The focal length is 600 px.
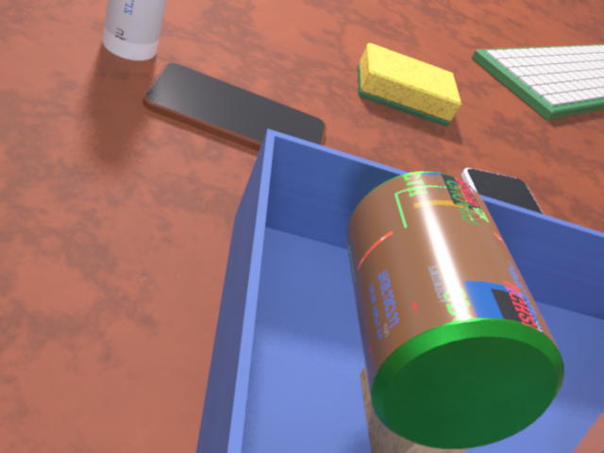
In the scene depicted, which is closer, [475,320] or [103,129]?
[475,320]

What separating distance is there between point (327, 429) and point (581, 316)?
24.7 cm

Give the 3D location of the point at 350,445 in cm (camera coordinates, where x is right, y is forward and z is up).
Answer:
(2.5, 31.1, -11.3)

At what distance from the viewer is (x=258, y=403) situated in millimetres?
310

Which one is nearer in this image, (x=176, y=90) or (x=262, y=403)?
(x=262, y=403)

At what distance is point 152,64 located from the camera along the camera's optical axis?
1.659ft

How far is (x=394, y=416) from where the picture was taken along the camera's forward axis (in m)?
0.235

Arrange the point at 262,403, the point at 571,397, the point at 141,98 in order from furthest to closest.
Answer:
the point at 141,98
the point at 571,397
the point at 262,403

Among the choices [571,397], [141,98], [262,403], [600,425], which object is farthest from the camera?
[141,98]

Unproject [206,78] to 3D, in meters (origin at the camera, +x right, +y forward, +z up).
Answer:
(-0.080, 0.503, 0.123)

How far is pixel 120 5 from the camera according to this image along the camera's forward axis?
470mm

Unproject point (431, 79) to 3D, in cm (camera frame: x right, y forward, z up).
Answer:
(13.0, 60.4, 14.7)

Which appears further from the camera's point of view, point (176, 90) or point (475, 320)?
point (176, 90)

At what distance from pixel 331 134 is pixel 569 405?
0.915 feet

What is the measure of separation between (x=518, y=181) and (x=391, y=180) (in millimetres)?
310

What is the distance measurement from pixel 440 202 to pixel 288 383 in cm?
12.9

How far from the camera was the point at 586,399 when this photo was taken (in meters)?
0.395

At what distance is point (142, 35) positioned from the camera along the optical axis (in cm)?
48.7

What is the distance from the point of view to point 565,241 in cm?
40.8

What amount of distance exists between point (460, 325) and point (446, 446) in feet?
0.218

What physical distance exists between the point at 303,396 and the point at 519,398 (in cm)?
12.6

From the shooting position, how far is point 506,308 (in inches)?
8.59

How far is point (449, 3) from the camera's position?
895 millimetres
